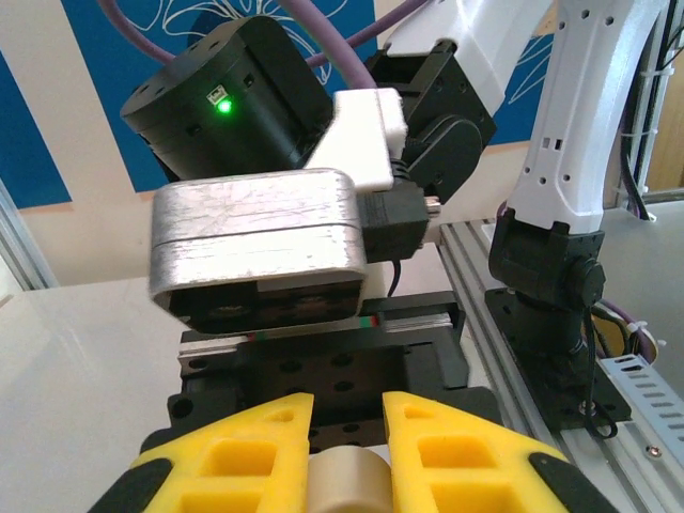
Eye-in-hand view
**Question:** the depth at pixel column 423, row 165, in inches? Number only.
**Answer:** 7.5

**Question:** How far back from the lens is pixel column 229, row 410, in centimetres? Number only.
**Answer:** 11.9

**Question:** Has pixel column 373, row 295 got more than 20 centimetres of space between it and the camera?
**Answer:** no

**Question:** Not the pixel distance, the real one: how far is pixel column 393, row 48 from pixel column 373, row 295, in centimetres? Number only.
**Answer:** 15.4

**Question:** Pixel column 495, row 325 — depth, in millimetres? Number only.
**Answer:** 472

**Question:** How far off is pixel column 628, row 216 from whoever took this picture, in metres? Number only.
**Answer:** 0.640

